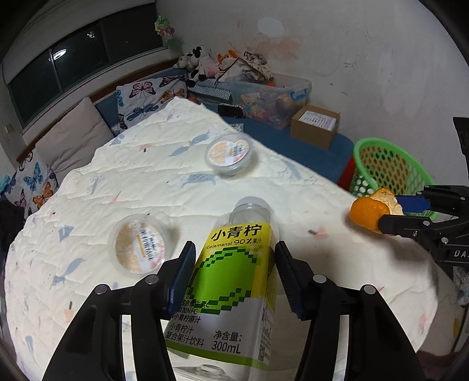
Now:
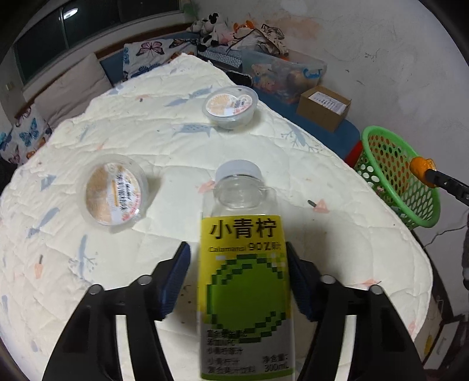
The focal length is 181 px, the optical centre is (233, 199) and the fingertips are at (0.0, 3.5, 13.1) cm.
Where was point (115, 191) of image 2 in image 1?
[141, 245]
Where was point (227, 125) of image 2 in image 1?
[229, 172]
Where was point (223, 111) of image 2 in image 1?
[224, 160]
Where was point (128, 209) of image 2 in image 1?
[155, 258]
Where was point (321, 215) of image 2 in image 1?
[321, 241]
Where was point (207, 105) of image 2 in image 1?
[209, 155]
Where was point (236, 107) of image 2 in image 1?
[235, 155]
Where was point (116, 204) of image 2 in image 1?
[143, 255]
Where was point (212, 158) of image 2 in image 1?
[221, 205]
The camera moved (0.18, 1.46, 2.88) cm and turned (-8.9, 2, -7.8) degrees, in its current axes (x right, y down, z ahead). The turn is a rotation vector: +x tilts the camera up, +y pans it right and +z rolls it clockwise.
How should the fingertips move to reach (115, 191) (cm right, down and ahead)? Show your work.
In image 1: (141, 245)
Lens distortion: too large to triangulate
Estimated depth ~ 14.1 cm
Right of the camera ~ -10.9 cm
Down from the camera ~ -0.7 cm
Offset = (right, down, depth) - fingertips = (-10.9, -0.7, 14.1) - (0.0, 3.5, 13.1) = (-10.9, -4.2, 1.0) cm
Would the fingertips close on that exact spot? no
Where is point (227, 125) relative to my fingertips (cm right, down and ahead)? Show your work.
In image 1: (229, 172)
Lens distortion: too large to triangulate
Estimated depth ~ 20.5 cm
Right of the camera ~ -0.8 cm
Down from the camera ~ -8.9 cm
Offset = (right, down, depth) - fingertips = (-0.8, -8.9, 20.5) - (0.0, 3.5, 13.1) = (-0.8, -12.4, 7.4) cm
Would the fingertips close on that exact spot? no
